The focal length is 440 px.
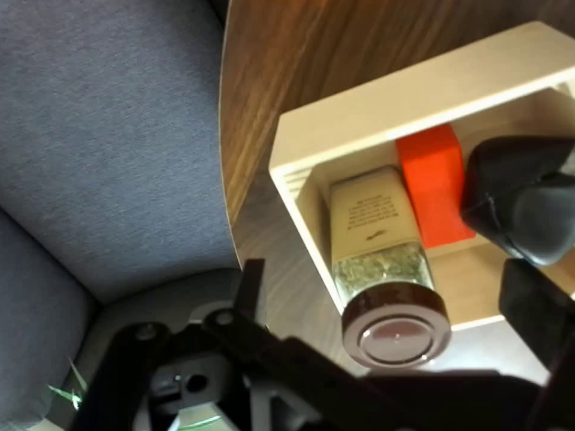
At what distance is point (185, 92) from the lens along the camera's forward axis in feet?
2.613

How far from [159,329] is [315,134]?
11.3 cm

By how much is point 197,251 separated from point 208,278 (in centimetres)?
7.2

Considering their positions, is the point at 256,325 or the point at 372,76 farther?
the point at 372,76

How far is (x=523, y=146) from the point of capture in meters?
0.190

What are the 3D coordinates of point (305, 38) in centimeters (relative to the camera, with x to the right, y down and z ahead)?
(0.9, -8.5, 21.1)

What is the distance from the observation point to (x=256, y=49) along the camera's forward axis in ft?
0.705

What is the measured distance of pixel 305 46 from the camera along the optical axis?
21.3cm

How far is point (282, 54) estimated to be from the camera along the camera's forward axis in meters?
0.216

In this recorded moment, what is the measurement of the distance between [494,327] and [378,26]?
0.795ft

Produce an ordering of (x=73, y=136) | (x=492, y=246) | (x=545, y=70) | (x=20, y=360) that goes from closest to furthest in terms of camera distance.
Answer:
(x=545, y=70) < (x=492, y=246) < (x=73, y=136) < (x=20, y=360)

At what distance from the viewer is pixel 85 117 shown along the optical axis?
835 millimetres

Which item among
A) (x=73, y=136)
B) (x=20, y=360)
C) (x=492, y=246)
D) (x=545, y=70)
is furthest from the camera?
(x=20, y=360)

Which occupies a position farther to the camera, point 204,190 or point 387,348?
point 204,190

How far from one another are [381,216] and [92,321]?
1.080 metres

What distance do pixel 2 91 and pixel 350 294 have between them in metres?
0.871

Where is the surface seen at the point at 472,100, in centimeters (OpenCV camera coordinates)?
(6.9, -4.3, 16.1)

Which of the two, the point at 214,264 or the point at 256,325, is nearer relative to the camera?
the point at 256,325

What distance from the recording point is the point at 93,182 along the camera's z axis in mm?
922

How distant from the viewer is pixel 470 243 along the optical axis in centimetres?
26.0

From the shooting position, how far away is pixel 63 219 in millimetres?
987

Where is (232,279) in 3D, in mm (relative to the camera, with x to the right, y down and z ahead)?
(-127, 147, 1014)

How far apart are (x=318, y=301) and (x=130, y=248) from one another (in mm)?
811
